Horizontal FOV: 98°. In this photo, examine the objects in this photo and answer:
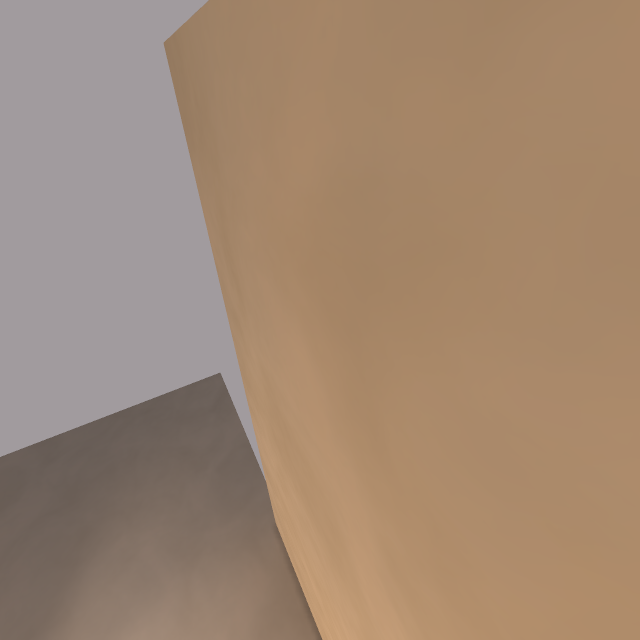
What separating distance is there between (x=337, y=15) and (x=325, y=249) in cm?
13.1

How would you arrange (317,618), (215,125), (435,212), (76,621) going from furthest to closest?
1. (76,621)
2. (317,618)
3. (215,125)
4. (435,212)

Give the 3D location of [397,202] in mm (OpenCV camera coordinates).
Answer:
(42, -63, 148)

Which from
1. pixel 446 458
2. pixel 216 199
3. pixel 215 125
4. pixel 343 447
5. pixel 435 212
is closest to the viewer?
pixel 435 212

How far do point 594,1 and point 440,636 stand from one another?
0.437 metres

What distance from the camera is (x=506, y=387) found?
0.416ft

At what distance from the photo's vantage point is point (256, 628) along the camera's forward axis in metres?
1.673

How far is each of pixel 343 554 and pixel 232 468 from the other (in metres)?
2.233

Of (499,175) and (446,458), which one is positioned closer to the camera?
(499,175)

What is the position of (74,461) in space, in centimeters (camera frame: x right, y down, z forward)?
(-215.9, 124.5, 241.4)

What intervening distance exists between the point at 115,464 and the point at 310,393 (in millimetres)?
2933

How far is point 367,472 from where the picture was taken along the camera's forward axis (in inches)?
11.60

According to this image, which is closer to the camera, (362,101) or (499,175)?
(499,175)

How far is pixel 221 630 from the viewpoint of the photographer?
1.664 m

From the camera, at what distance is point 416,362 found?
0.174 meters

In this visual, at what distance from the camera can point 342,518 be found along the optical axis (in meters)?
0.436

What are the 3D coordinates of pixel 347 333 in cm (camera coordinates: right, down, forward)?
(2.4, 1.2, 23.9)

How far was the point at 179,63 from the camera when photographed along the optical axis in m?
0.436

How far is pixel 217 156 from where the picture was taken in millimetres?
414

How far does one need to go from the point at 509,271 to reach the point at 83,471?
131.64 inches

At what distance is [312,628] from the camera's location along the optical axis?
1.679 m

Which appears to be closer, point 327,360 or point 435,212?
point 435,212

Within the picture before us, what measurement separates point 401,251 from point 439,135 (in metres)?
0.056
